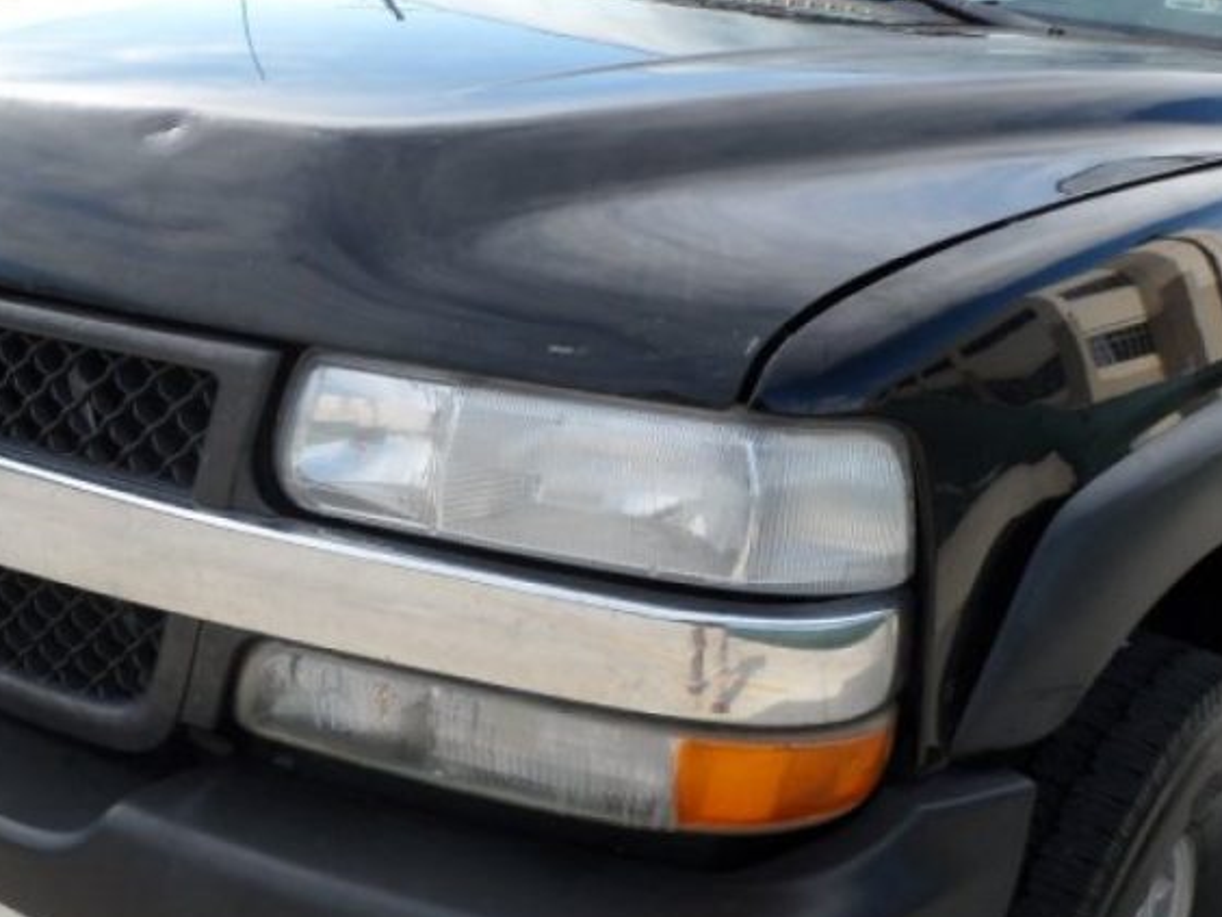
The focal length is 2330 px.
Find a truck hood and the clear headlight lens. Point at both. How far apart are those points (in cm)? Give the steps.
Truck hood: at (417, 157), depth: about 185.1 cm
Clear headlight lens: at (557, 746), depth: about 176.9 cm
Difference in the image plane: about 47.5 cm
Depth difference = 185.1 - 176.9 = 8.2 cm
Straight-line distance = sqrt(difference in the image plane^2 + depth difference^2) = sqrt(47.5^2 + 8.2^2) = 48.2 cm
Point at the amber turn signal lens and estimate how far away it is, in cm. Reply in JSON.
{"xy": [776, 779], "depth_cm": 173.6}
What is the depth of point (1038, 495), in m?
1.829
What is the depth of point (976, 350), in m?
1.771
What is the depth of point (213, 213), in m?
1.854
